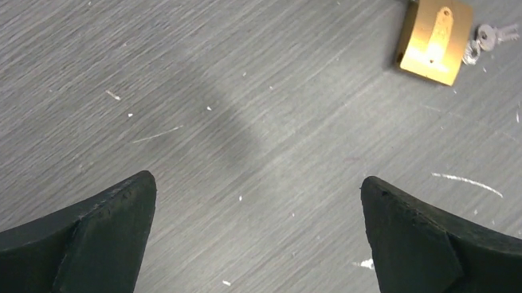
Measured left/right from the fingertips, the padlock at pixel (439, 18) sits 5 inches right.
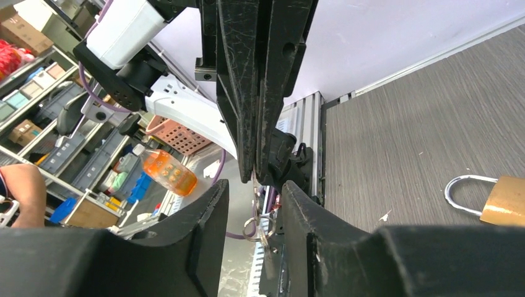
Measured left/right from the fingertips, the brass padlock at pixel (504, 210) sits 11 inches right.
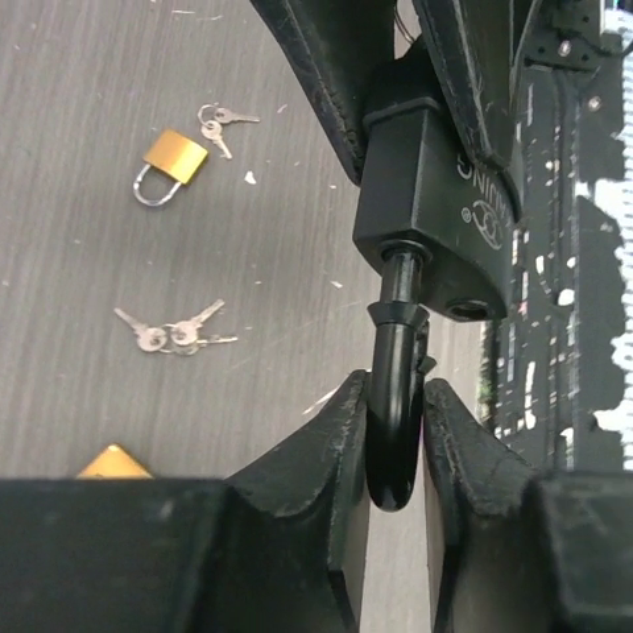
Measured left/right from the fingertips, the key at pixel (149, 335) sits 7 inches left.
